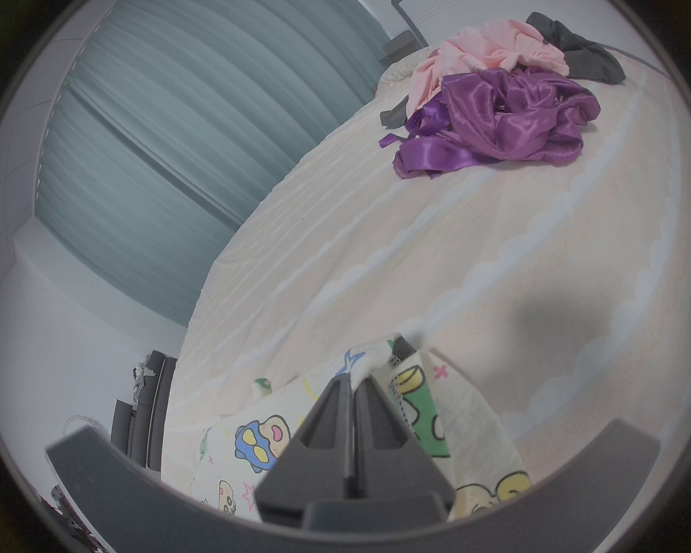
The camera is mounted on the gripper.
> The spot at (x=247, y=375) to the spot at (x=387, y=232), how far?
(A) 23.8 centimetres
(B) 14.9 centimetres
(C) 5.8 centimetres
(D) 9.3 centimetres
A
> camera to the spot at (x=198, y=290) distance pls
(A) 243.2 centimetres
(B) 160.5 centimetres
B
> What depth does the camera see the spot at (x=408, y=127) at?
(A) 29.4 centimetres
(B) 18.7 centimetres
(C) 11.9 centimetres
B
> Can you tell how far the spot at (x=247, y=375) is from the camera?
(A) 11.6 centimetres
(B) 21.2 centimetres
B
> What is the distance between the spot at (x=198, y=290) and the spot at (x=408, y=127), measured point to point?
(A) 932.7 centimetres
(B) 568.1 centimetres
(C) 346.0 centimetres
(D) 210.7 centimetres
D
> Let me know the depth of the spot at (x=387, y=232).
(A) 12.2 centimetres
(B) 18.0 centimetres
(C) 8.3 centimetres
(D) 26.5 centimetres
B
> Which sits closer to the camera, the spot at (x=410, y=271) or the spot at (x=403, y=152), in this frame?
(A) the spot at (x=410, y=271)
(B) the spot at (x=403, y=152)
A
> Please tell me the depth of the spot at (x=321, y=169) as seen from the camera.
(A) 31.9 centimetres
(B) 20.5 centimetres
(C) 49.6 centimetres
C
